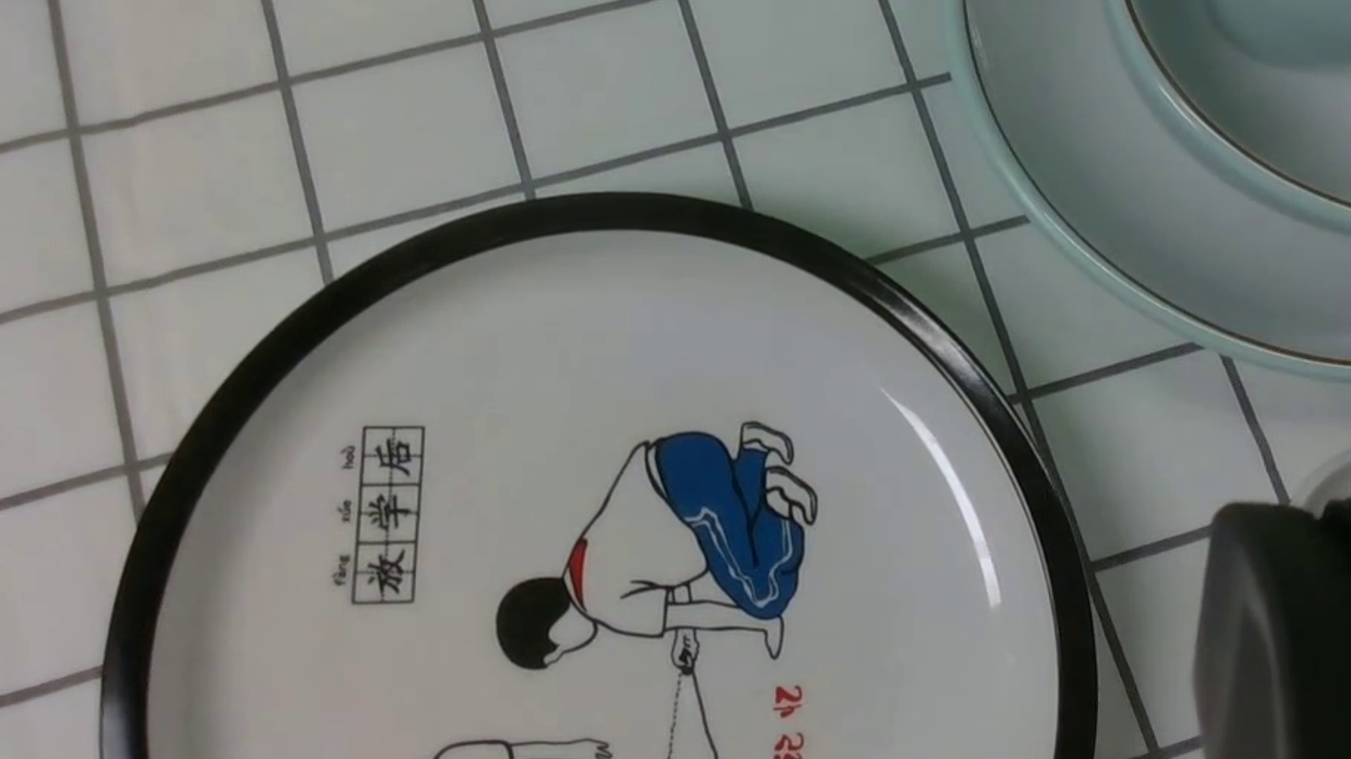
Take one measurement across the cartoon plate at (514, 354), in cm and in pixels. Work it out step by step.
Actual size ≈ 17.6 cm
Edge pixels: (159, 486), (1051, 486)
Size in the image = 1051 - 159 = 892 px
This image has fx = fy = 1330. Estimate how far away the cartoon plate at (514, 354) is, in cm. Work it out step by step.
Distance = focal length · actual size / size in the image = 1330 · 17.6 / 892 = 26.2 cm
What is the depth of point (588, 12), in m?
0.32
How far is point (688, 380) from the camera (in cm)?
28.9
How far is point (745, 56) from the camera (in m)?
0.32
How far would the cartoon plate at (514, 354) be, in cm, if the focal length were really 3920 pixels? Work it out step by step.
Distance = focal length · actual size / size in the image = 3920 · 17.6 / 892 = 77.3 cm
